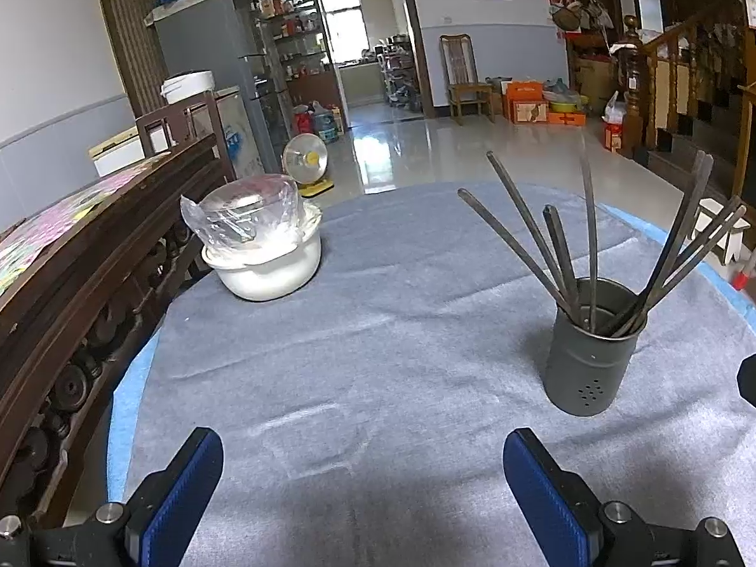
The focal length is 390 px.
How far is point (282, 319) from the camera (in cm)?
51.0
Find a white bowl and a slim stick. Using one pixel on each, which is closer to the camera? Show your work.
White bowl: pixel (274, 279), depth ≈ 51.8 cm
Slim stick: pixel (468, 199), depth ≈ 24.4 cm
Depths: 24.4 < 51.8
Closer to the camera: slim stick
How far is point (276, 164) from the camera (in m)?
2.73
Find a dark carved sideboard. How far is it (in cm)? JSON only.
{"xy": [66, 373], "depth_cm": 39.1}
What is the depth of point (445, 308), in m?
0.46
